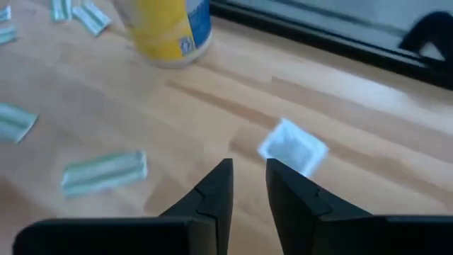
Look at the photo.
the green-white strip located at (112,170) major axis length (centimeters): 9
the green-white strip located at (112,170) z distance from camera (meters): 0.24
